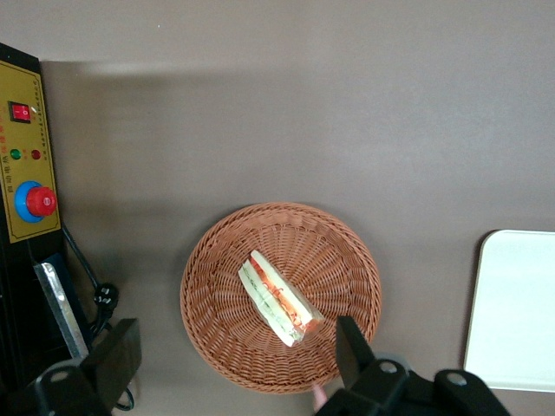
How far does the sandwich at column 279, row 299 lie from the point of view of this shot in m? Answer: 0.458 metres.
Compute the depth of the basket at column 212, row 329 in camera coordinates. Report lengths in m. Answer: 0.528 metres.
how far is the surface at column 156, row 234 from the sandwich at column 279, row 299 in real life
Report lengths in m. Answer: 0.226 metres.
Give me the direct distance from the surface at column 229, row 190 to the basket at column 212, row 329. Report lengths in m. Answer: 0.221 metres.
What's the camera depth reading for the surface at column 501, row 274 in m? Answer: 0.523 metres.
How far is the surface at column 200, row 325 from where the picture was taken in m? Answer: 0.513 metres.
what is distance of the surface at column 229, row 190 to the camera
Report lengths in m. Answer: 0.520 metres.
